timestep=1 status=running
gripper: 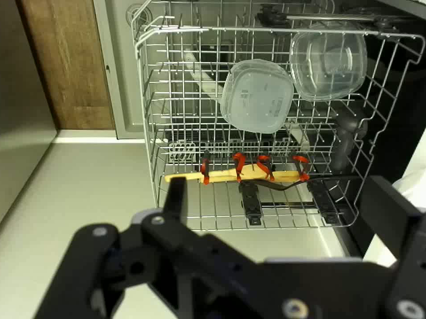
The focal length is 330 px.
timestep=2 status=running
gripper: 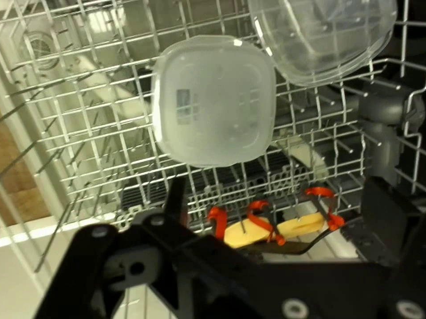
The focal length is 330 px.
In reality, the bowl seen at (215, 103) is 14.7 cm wide.
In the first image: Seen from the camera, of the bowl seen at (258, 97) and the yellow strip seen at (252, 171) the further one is the yellow strip.
